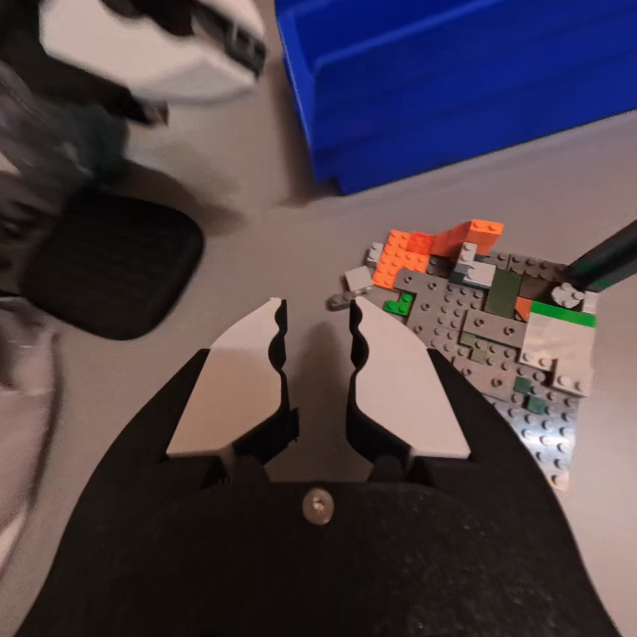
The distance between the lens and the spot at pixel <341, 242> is 21.3 cm.
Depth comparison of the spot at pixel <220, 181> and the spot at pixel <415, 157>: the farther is the spot at pixel <220, 181>.
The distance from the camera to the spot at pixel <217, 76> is 11.4 cm.
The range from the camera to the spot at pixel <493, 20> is 12.9 cm.
